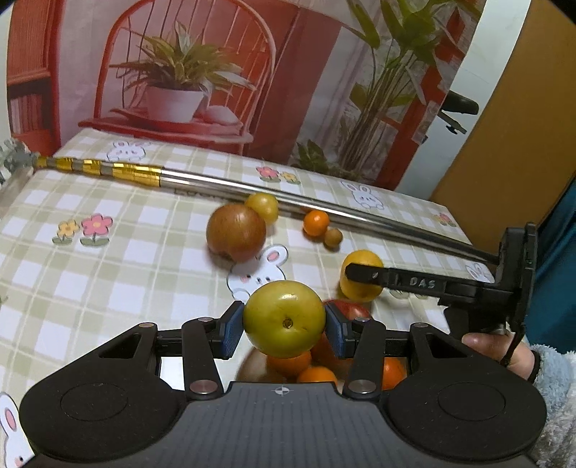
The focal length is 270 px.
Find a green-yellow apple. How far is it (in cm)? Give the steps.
Position in the image: (284, 315)
Opposite edges: (248, 337), (320, 299)
Apparent span = sqrt((320 - 248)**2 + (337 - 299)**2) = 81 px
True span ~ 4.1 cm
Distance from the camera = focal length * true span / apparent span = 270 * 4.1 / 81 = 13.7 cm
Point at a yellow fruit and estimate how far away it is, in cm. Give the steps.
Position in the image: (265, 203)
Opposite edges: (252, 194), (277, 217)
Apparent span = sqrt((277 - 252)**2 + (217 - 194)**2) = 34 px
True span ~ 4.3 cm
Distance from the camera = focal length * true span / apparent span = 270 * 4.3 / 34 = 34.1 cm
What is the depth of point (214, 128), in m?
0.61
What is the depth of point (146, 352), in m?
0.07
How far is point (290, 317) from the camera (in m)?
0.13
